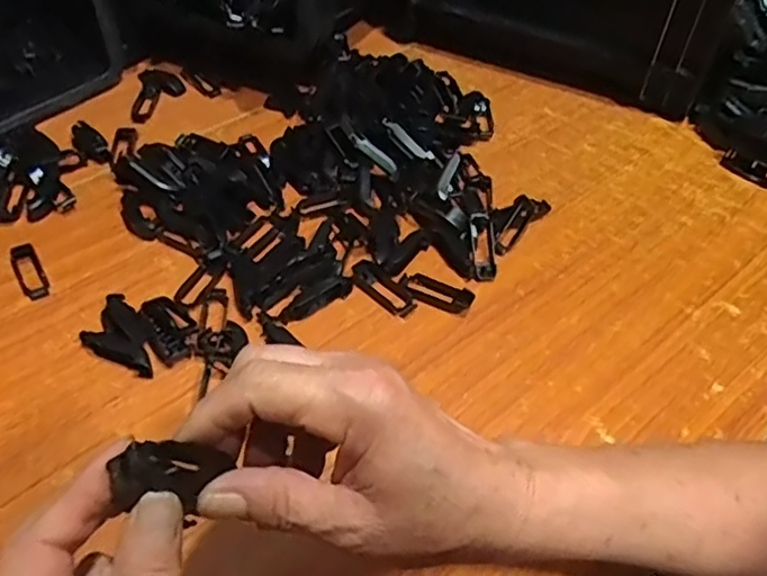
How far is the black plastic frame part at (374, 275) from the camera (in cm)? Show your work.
Edge pixels: (353, 265), (412, 311)
Real span ≈ 5.5 cm
Span in pixels = √((412 - 353)² + (311 - 265)²) = 75 px
Focal length ≈ 660 px
Distance from the camera = focal length × real span / span in pixels = 660 × 5.5 / 75 = 48.4 cm
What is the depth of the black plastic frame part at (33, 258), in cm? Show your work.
Edge pixels: (17, 245), (40, 298)
Real span ≈ 4.3 cm
Span in pixels = √((40 - 17)² + (298 - 245)²) = 58 px
Distance from the camera = focal length × real span / span in pixels = 660 × 4.3 / 58 = 48.9 cm
